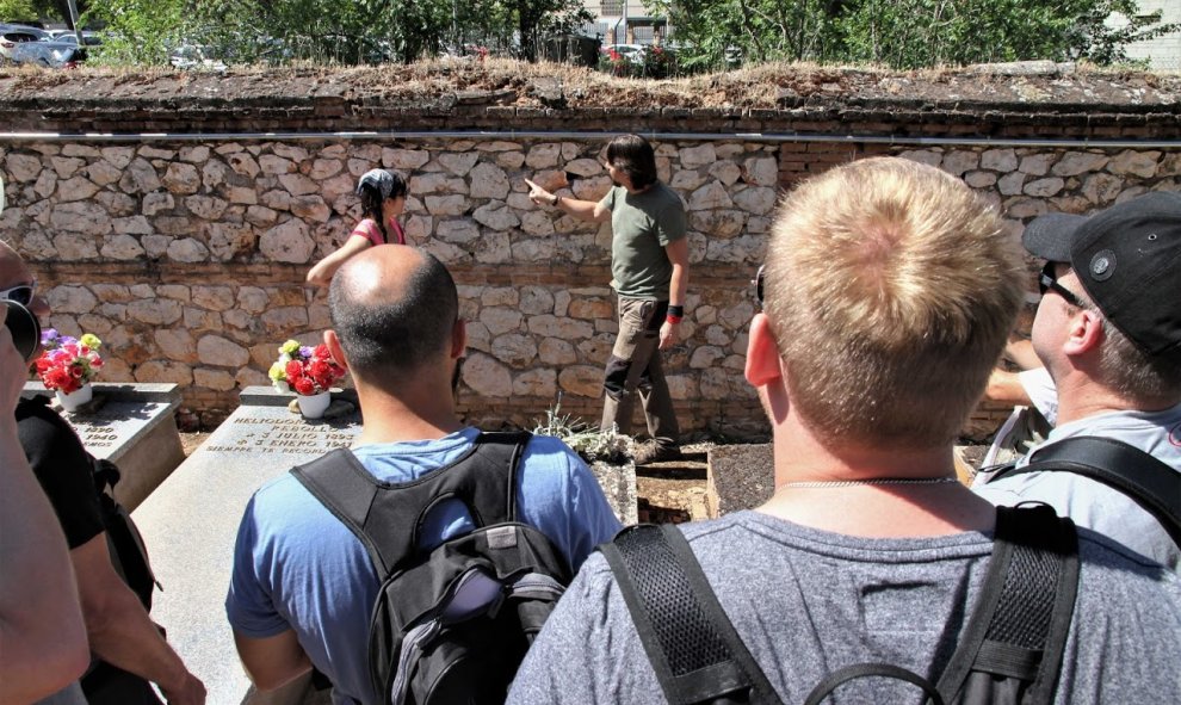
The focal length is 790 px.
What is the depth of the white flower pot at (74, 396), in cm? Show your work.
Edges: (56, 400), (92, 391)
Actual span: about 24.6 cm
Span in pixels = sqrt((92 - 56)^2 + (400 - 391)^2) = 37 px
Depth = focal length * actual span / span in pixels = 790 * 24.6 / 37 = 525.2 cm
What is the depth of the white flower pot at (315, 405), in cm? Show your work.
Edges: (295, 400), (330, 400)
Actual span: about 23.1 cm
Span in pixels = 330 - 295 = 35 px
Depth = focal length * actual span / span in pixels = 790 * 23.1 / 35 = 521.4 cm
